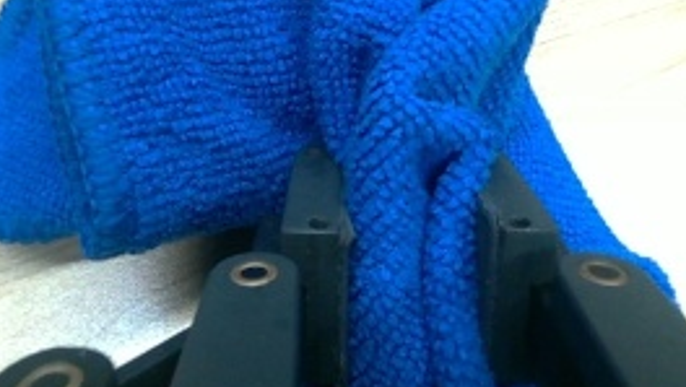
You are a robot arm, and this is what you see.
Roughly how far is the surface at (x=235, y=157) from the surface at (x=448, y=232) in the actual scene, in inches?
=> 1.4 inches
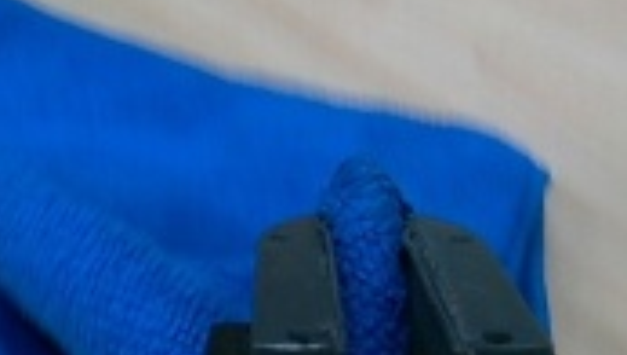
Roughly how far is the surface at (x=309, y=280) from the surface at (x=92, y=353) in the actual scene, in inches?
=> 2.2 inches
